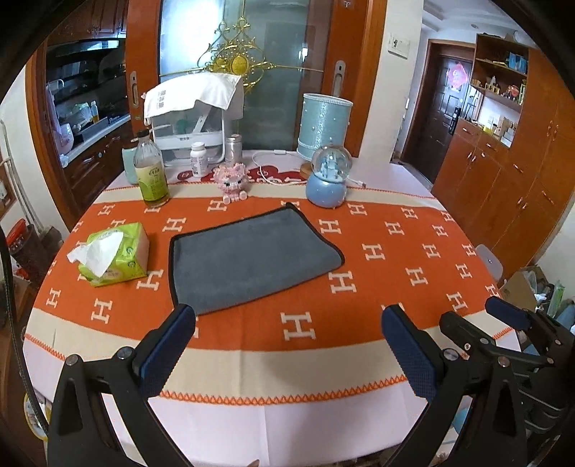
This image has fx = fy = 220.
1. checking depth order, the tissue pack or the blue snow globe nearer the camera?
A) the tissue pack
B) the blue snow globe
A
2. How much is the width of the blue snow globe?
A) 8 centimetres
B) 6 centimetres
A
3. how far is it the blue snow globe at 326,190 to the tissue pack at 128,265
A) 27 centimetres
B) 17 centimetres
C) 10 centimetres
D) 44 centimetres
D
